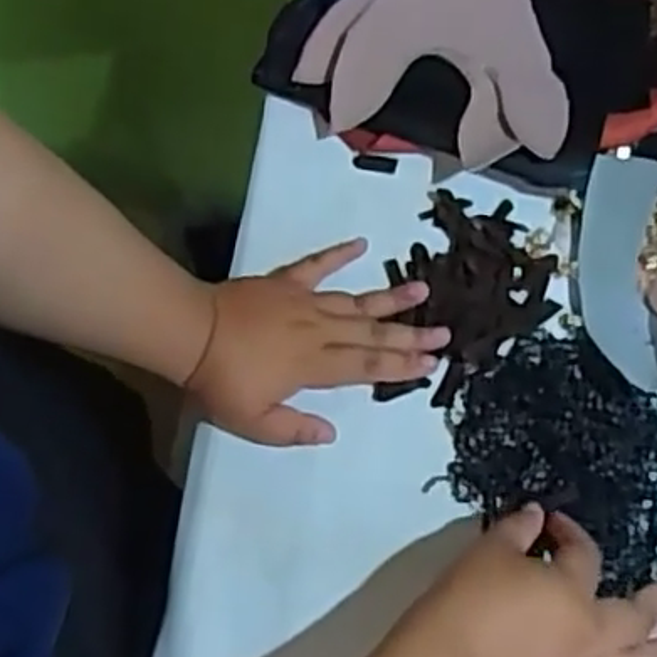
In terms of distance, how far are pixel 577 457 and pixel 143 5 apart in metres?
0.74

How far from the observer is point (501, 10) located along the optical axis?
2.329 feet

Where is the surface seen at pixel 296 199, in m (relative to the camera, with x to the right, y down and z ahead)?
(-0.024, -0.096, 0.712)

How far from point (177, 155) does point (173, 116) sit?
61 mm

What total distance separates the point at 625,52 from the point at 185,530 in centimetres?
46.9

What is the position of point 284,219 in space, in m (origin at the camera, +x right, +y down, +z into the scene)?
(-0.032, -0.081, 0.710)

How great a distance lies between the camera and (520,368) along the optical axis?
0.65 meters

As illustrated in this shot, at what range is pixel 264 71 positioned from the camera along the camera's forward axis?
70.1 centimetres

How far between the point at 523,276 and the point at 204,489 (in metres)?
0.26

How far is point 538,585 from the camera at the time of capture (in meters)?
0.54

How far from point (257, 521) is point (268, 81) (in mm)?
311

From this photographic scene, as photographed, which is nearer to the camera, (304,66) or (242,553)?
(242,553)

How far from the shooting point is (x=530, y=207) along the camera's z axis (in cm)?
69.6

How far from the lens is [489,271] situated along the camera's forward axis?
658 millimetres

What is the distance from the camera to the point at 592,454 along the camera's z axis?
62.1 cm

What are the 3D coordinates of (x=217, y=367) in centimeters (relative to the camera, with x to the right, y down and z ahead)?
(-6.8, 2.3, 59.8)

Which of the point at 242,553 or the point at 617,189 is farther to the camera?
the point at 617,189

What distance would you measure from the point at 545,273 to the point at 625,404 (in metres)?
0.10

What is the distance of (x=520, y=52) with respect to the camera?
2.360 feet

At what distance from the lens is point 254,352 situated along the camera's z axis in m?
0.60
